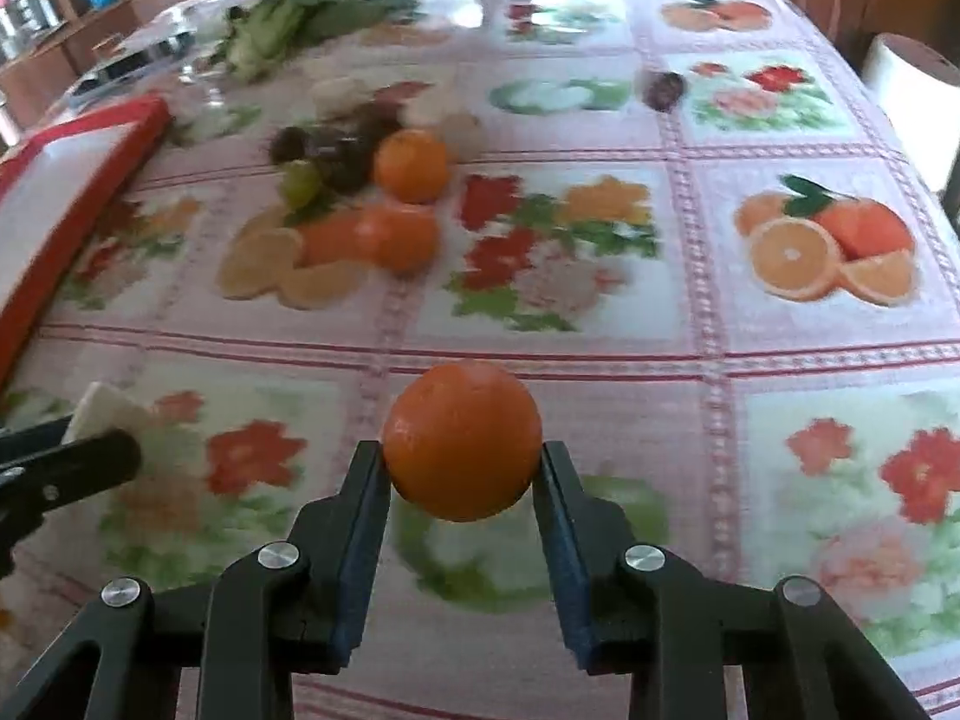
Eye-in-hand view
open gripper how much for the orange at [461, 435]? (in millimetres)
33
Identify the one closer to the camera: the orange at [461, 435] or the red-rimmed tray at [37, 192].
orange
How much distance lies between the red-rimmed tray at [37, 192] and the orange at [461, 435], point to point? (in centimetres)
46.6
